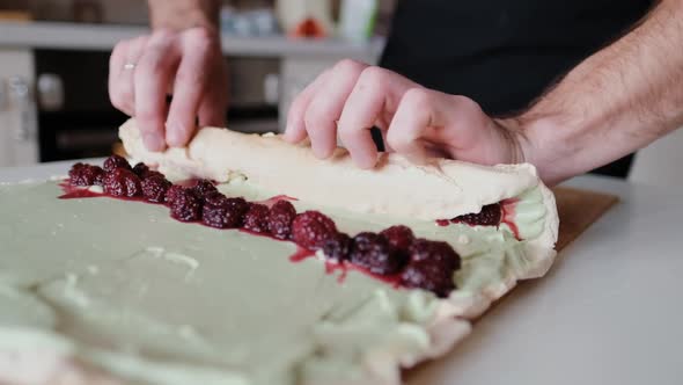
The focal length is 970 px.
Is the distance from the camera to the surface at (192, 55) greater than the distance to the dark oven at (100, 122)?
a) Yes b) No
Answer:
b)
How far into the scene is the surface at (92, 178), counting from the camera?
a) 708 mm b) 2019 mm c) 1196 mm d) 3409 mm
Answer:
c)
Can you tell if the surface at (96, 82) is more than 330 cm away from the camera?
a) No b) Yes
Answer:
a)
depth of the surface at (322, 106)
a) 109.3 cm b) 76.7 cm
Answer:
a)
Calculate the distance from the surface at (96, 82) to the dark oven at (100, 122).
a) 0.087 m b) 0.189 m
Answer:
b)
